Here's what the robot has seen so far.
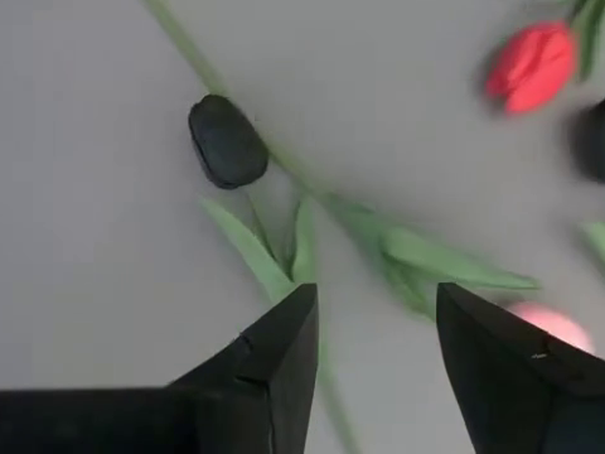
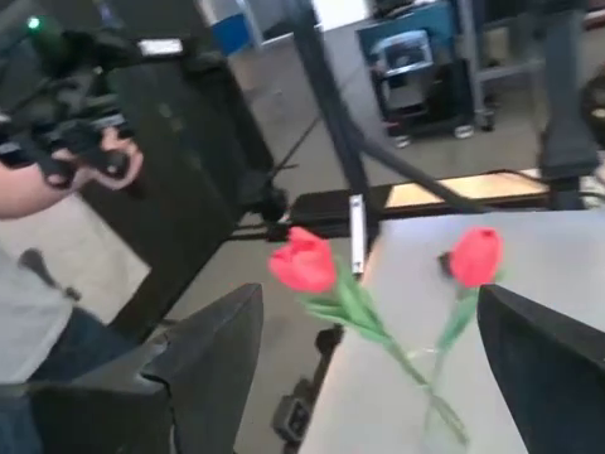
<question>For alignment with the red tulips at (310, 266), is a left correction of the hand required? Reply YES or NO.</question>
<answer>YES</answer>
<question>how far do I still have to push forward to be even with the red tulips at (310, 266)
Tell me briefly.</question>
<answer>208 mm ahead.</answer>
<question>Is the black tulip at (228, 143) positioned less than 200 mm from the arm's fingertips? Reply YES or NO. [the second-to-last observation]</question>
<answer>YES</answer>
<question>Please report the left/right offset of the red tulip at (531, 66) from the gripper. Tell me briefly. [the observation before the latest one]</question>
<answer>Estimate: 85 mm to the right.</answer>
